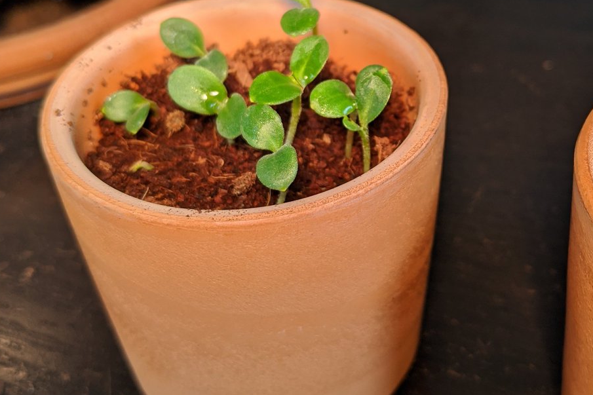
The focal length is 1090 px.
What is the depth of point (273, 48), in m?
0.24
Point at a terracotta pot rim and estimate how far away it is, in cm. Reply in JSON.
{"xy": [168, 214], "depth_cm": 19.3}
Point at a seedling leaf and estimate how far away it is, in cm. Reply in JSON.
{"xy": [196, 90], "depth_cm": 22.2}
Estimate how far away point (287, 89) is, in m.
0.21
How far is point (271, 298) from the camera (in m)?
0.20
